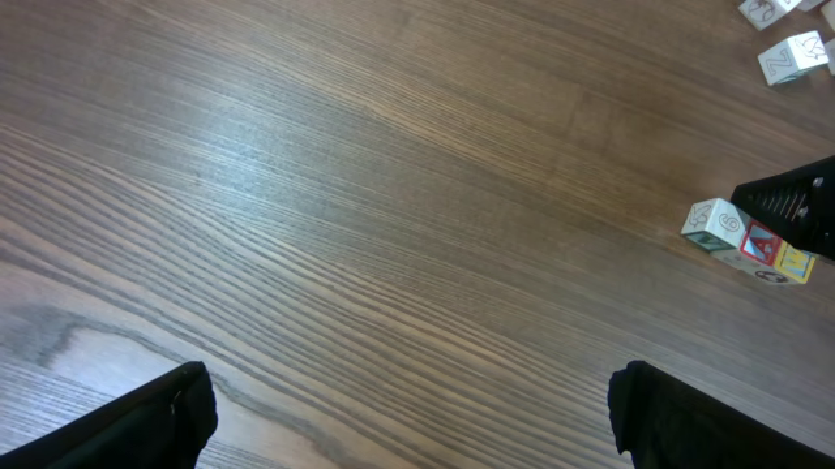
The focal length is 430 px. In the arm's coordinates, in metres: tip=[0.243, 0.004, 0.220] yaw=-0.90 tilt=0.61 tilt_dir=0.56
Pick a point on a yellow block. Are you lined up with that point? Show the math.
Yellow block: pixel (795, 265)
Going straight down, the gripper lands at: (391, 324)
Error right in the image ≈ 0.315 m
Error up in the image ≈ 0.049 m
Image right, in the arm's axes = (cos(yaw), sin(yaw)) = (cos(-0.90), sin(-0.90)) = (0.622, -0.783)
Image up, in the arm's axes = (-sin(yaw), cos(yaw)) = (0.783, 0.622)
Move = error right × image right + error up × image up = 0.315 × (0.622, -0.783) + 0.049 × (0.783, 0.622) = (0.234, -0.216) m
Goal = tip + move = (0.243, 0.004) + (0.234, -0.216) = (0.477, -0.212) m
Distance to move = √(0.234² + (-0.216)²) = 0.318 m
Lined up (within 0.02 m)? 0.318 ≥ 0.02, so no
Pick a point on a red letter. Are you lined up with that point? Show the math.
Red letter: pixel (759, 244)
Going straight down, the gripper lands at: (391, 324)
Error right in the image ≈ 0.285 m
Error up in the image ≈ 0.065 m
Image right, in the arm's axes = (cos(yaw), sin(yaw)) = (cos(-0.90), sin(-0.90)) = (0.622, -0.783)
Image up, in the arm's axes = (-sin(yaw), cos(yaw)) = (0.783, 0.622)
Move = error right × image right + error up × image up = 0.285 × (0.622, -0.783) + 0.065 × (0.783, 0.622) = (0.228, -0.183) m
Goal = tip + move = (0.243, 0.004) + (0.228, -0.183) = (0.471, -0.179) m
Distance to move = √(0.228² + (-0.183)²) = 0.292 m
Lined up (within 0.02 m)? 0.292 ≥ 0.02, so no
